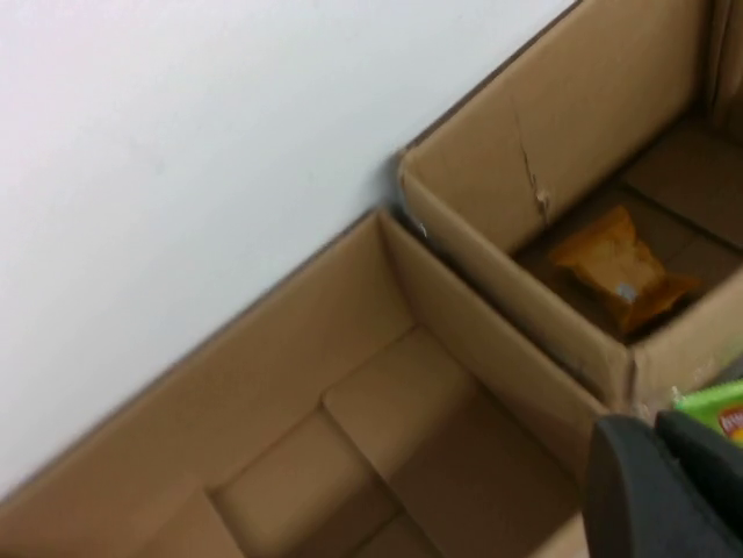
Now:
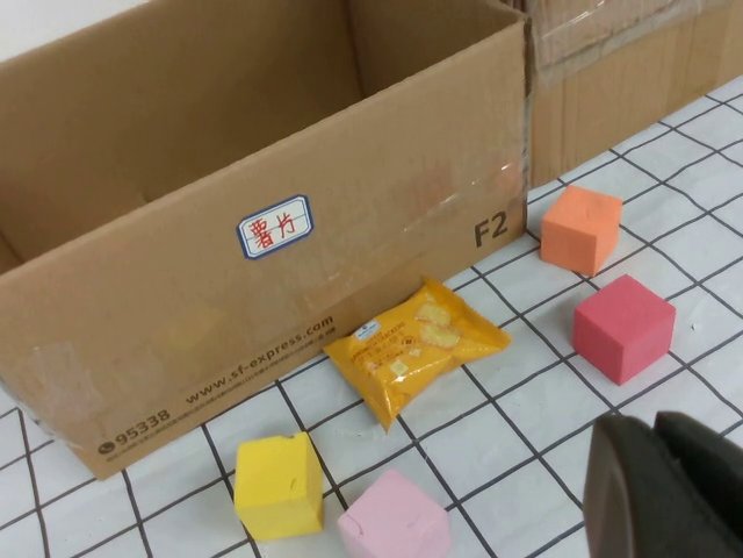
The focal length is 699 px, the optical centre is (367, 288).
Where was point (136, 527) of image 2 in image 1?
out of view
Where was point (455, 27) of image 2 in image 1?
[539, 386]
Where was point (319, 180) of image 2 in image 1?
out of view
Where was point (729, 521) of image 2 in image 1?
on the gripper
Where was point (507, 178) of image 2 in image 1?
hidden
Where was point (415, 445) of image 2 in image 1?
out of view
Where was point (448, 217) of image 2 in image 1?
out of view
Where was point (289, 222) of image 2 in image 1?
out of view
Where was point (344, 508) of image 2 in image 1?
out of view
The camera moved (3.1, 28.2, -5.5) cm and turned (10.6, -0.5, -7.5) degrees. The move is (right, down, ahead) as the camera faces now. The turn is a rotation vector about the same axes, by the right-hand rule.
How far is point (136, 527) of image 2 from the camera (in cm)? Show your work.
Same point in image 1: out of view, so can't triangulate
Depth ≈ 36.2 cm
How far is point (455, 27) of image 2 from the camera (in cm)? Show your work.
Same point in image 1: (539, 386)
Lens distortion: small
With the camera's turn undone = (539, 386) rotated by (-10.6, 0.5, 7.5) degrees = (530, 547)
Disparity in y = 547 - 27 = 520 px
Pixels from centre = 547 - 288 = 259 px
Depth = (focal length * move down - pixels from centre * move ahead) / disparity = (699 * 28.2 - 259 * (-5.5)) / 520 = (19711.8 - (-1424.5)) / 520 = 21136.3 / 520 = 40.6 cm
